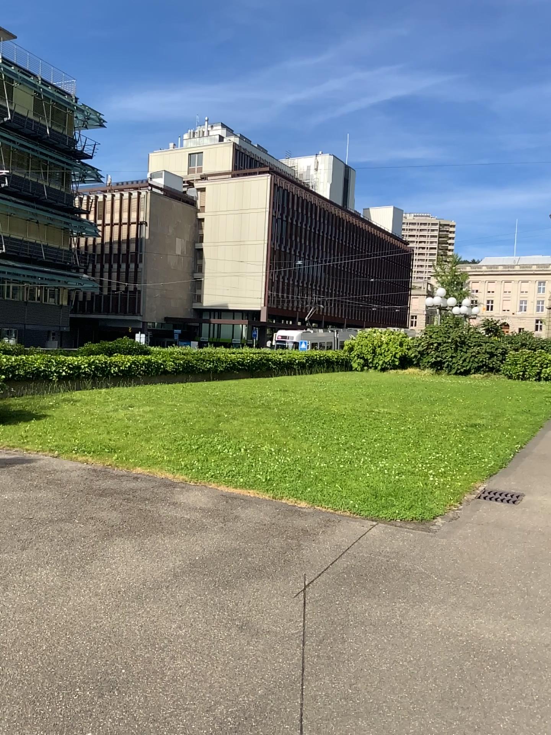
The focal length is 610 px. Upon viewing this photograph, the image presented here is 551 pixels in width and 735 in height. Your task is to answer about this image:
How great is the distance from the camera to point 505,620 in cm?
328

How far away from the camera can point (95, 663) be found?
2.71 metres

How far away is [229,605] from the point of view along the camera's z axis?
10.9 ft

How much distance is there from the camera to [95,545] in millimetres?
4133

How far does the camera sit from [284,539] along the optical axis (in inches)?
174

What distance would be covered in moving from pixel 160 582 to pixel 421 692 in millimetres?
1628

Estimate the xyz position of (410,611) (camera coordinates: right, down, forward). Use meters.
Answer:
(0.75, 1.38, 3.36)

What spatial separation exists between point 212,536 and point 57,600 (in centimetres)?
138

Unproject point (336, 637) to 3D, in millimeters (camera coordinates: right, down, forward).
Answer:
(306, 1387, 3049)

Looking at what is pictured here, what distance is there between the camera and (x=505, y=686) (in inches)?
105

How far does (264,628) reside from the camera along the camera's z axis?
3.08 m

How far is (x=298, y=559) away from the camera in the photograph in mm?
4023

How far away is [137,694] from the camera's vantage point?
2500 mm

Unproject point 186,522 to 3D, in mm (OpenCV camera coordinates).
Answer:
(-686, 1274, 4773)
